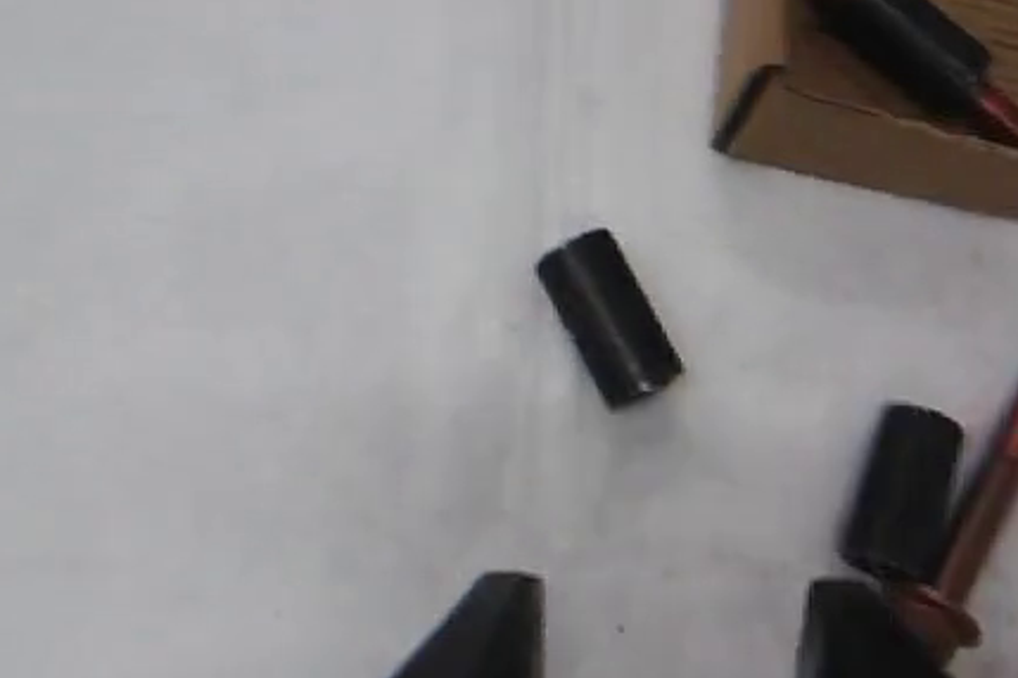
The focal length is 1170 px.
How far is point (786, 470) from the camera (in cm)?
25.1
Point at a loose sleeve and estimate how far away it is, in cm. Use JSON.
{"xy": [608, 318], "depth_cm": 23.6}
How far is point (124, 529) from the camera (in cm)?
21.7
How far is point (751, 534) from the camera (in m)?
0.246
